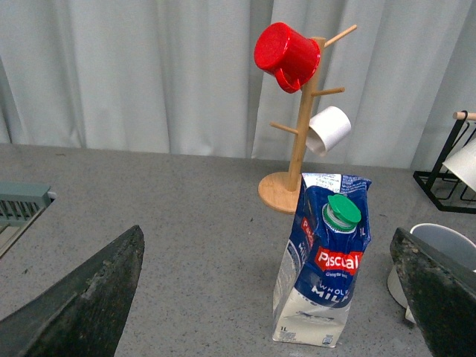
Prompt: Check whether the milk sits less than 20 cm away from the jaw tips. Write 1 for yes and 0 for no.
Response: 1

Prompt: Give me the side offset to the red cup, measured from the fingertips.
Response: About 5.4 cm to the right.

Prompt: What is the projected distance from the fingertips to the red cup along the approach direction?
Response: That'd be 34.1 cm.

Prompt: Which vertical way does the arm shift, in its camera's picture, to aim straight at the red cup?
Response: It's up.

